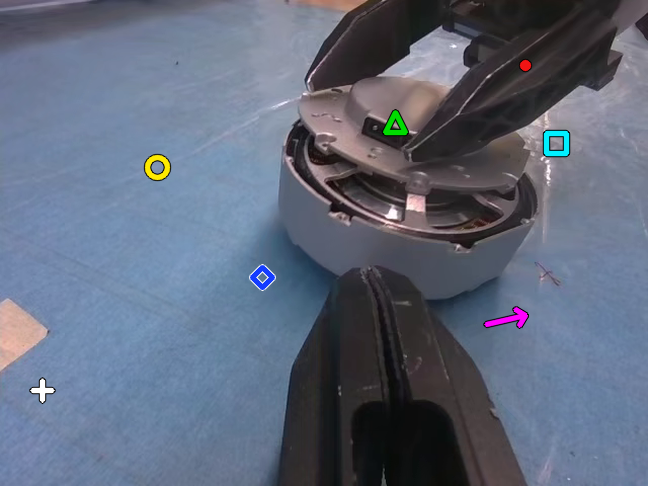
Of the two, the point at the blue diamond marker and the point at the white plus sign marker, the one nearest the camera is the point at the white plus sign marker.
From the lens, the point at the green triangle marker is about 12.8 cm away.
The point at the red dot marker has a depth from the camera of 11.5 cm.
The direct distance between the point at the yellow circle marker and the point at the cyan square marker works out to 24.3 cm.
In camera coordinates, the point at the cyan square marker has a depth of 25.6 cm.
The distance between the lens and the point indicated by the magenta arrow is 13.6 cm.
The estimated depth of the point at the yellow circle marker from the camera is 20.2 cm.
